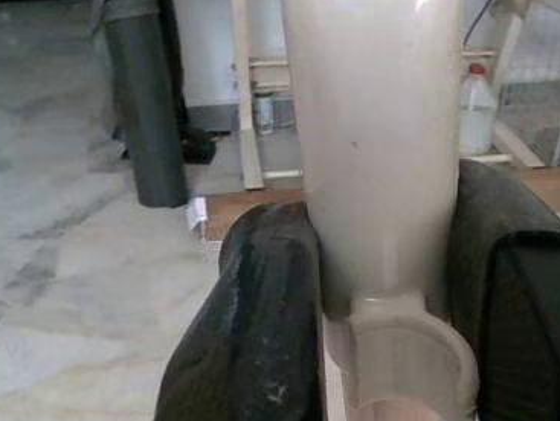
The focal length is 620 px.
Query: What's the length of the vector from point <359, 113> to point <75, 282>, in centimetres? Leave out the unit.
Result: 131.8
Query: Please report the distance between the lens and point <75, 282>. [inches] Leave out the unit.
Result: 51.5
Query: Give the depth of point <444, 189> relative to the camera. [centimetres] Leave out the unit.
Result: 7.9
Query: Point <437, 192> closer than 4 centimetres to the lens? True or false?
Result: false
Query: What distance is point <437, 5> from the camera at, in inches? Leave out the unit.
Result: 2.7
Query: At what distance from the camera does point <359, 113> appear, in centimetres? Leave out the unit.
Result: 7.3
